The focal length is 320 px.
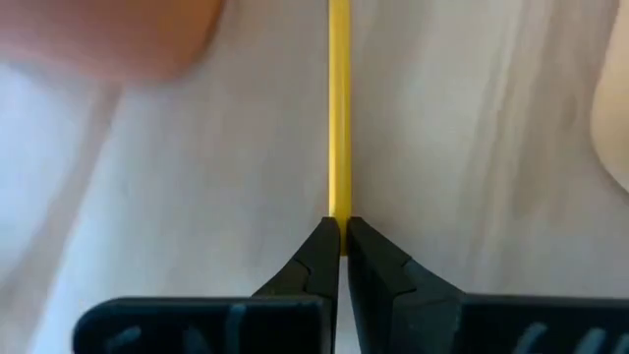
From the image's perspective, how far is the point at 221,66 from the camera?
4.04 inches

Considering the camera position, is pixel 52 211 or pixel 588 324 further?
pixel 52 211

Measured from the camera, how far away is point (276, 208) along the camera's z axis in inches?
3.92

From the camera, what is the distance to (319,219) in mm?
98

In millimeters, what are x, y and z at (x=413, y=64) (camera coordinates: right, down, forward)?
(30, -36, 98)

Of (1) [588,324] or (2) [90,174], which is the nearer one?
(1) [588,324]

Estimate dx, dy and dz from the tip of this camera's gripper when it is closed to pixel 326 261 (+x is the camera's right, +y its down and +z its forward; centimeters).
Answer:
(-0.8, 0.0, -3.6)

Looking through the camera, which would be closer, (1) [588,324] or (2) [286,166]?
(1) [588,324]

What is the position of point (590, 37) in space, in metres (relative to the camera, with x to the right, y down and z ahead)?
(0.082, -0.043, 0.094)

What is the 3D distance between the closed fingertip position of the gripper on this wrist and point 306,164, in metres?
0.029

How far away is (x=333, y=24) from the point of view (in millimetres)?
99

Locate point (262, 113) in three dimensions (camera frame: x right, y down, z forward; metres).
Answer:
(-0.017, -0.021, 0.101)

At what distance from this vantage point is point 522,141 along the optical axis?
9.5 cm

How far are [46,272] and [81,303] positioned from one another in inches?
0.62

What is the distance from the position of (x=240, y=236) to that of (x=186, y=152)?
0.105 feet

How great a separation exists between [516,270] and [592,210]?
0.028 meters

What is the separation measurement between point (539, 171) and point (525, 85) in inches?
1.04

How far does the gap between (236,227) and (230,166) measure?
1.9 centimetres

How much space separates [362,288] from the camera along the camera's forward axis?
3.06 inches

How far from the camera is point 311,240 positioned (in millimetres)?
86

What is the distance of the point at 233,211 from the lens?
0.100 meters

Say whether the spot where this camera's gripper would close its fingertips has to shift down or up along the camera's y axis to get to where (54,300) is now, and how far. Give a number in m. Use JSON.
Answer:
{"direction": "down", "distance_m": 0.021}

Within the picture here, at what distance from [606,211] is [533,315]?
0.083m

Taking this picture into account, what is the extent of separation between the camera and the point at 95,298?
0.103 meters

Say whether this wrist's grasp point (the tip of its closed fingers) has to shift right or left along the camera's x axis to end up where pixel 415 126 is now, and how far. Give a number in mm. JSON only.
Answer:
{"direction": "right", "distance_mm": 20}
